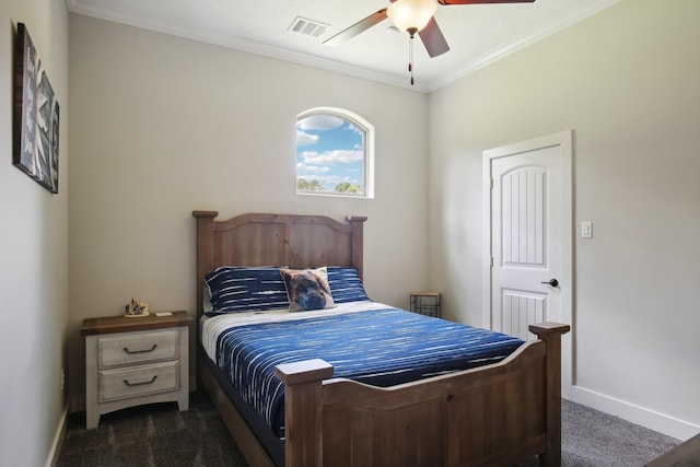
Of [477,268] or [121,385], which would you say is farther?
[477,268]

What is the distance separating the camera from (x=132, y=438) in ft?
8.02

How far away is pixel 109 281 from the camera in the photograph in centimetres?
296

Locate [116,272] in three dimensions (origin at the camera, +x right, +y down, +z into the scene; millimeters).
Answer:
(-1723, 291, 2984)

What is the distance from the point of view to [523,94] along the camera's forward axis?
11.2 ft

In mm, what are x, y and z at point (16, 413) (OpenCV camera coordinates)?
(-1194, 647, 1450)

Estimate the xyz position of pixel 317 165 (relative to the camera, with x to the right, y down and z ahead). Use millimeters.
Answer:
(-318, -668, 3986)

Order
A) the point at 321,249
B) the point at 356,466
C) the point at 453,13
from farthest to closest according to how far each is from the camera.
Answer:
the point at 321,249
the point at 453,13
the point at 356,466

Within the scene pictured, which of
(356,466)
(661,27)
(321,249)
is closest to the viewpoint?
(356,466)

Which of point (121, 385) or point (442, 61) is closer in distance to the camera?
point (121, 385)

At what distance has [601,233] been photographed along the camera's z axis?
9.35ft

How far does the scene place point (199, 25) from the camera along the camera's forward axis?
125 inches

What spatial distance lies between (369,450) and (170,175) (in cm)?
256

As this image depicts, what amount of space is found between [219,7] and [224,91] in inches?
26.2

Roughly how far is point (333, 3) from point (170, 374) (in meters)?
2.82

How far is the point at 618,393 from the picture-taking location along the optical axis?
274 cm

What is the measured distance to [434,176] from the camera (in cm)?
442

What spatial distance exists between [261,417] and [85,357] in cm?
163

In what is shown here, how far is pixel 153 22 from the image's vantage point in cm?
311

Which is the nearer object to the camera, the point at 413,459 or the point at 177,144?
the point at 413,459

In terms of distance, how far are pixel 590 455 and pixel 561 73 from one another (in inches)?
103

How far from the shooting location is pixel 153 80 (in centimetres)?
315

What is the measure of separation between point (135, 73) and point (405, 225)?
2808 millimetres
